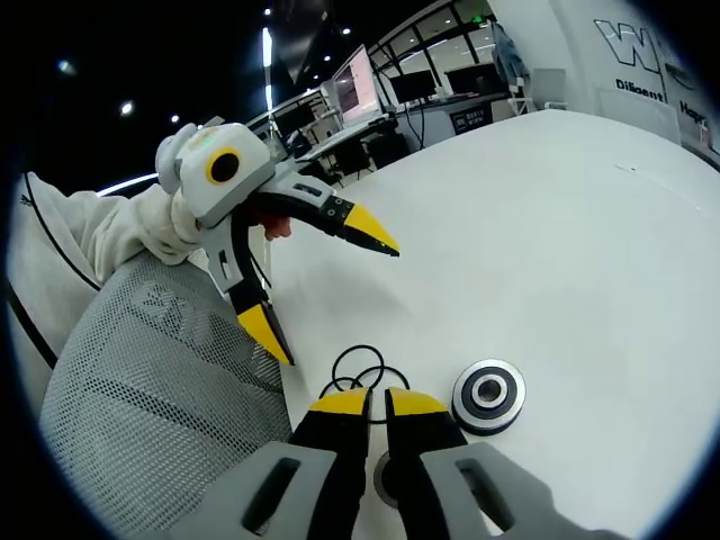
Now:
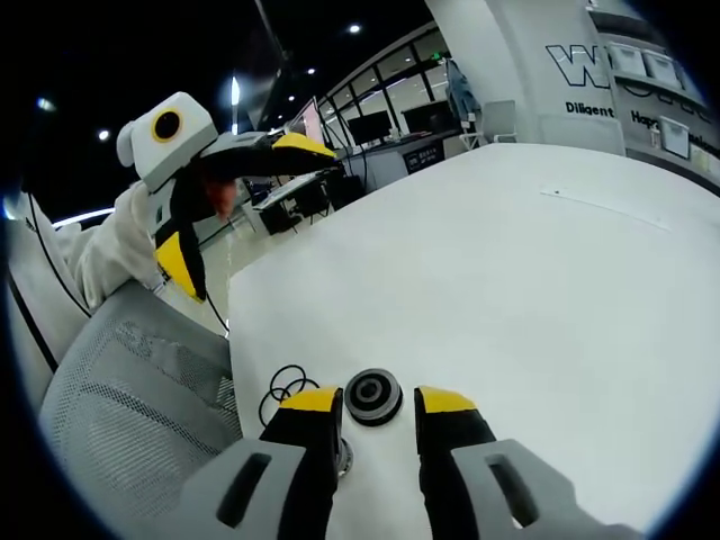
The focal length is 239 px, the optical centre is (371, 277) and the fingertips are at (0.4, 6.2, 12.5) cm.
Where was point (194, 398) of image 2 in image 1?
[227, 375]
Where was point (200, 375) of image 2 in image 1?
[237, 347]
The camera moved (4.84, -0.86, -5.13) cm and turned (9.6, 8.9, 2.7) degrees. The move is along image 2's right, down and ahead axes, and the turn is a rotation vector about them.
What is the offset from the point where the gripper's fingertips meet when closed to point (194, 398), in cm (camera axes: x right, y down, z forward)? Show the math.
In image 1: (227, 375)
Lens distortion: too large to triangulate
Depth ≈ 19.9 cm
Right of the camera ≈ -21.2 cm
Down from the camera ≈ 14.6 cm
Offset = (right, down, depth) − fingertips = (-21.2, 14.6, 19.9) − (0.4, 6.2, 12.5) = (-21.6, 8.4, 7.4) cm
Would the fingertips close on that exact spot? no
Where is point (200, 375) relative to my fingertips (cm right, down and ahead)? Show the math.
In image 1: (237, 347)
Lens distortion: too large to triangulate
Depth ≈ 23.5 cm
Right of the camera ≈ -22.3 cm
Down from the camera ≈ 12.9 cm
Offset = (right, down, depth) − fingertips = (-22.3, 12.9, 23.5) − (0.4, 6.2, 12.5) = (-22.7, 6.7, 11.0) cm
Would the fingertips close on that exact spot? no
